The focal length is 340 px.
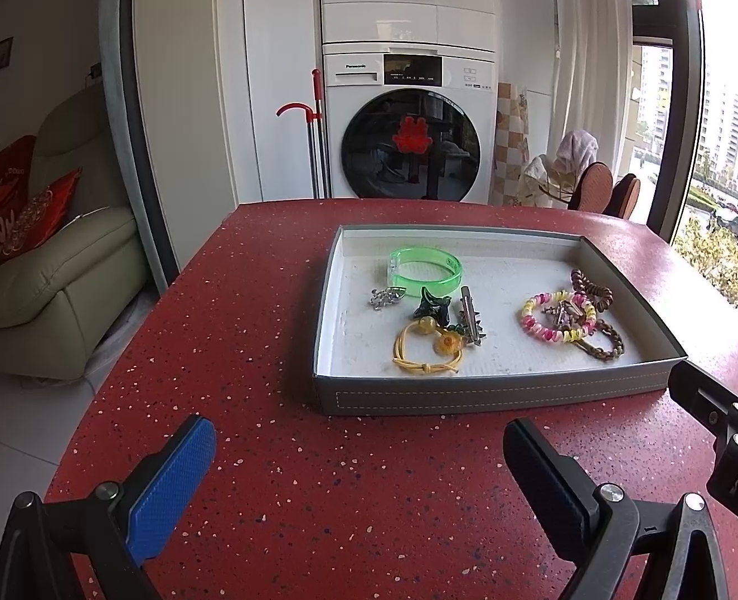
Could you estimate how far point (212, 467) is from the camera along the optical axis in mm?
174

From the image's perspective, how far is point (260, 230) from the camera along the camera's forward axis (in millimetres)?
451

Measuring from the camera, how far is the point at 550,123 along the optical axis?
3.692ft

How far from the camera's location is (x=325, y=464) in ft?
0.588

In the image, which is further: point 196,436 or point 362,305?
point 362,305

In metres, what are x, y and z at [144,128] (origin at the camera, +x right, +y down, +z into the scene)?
(-0.651, -0.517, 0.760)

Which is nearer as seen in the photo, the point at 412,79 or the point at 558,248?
the point at 558,248

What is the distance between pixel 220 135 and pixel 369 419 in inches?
35.64

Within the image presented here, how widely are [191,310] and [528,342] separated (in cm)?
30.8

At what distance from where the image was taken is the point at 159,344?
0.871 feet

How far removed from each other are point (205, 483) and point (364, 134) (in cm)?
115.8

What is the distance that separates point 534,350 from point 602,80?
1145mm

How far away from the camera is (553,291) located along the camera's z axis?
0.311 metres

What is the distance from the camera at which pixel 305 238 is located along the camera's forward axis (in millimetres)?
420

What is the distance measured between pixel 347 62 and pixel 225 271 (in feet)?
3.147

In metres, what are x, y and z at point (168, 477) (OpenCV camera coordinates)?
(-0.051, 0.044, 0.067)

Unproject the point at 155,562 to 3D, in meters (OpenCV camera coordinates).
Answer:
(-0.116, 0.141, 0.118)

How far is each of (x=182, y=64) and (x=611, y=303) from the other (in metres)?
1.054

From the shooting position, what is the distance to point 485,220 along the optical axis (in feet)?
1.537

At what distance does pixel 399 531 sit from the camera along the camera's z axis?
0.477 feet

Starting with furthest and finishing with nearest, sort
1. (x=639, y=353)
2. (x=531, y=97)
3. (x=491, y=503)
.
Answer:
1. (x=531, y=97)
2. (x=639, y=353)
3. (x=491, y=503)

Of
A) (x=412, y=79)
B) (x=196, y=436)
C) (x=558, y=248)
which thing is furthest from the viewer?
(x=412, y=79)

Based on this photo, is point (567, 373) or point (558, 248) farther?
point (558, 248)
